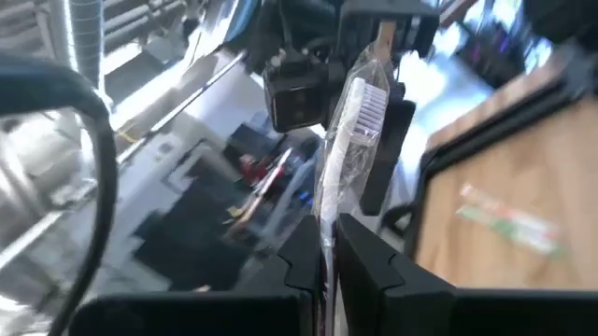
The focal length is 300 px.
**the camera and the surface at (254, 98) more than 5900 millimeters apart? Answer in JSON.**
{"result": false}

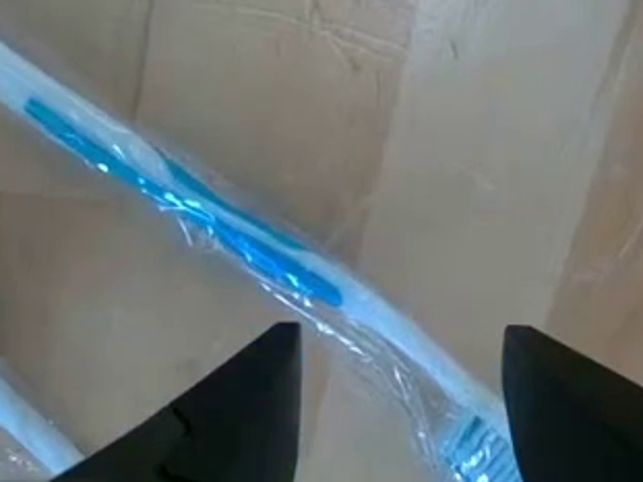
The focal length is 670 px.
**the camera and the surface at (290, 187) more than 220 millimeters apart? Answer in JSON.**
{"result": false}

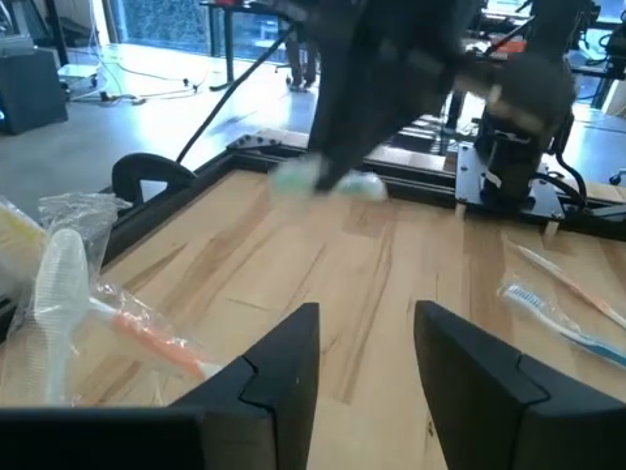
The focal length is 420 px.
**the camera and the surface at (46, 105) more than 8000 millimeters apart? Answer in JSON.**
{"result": false}

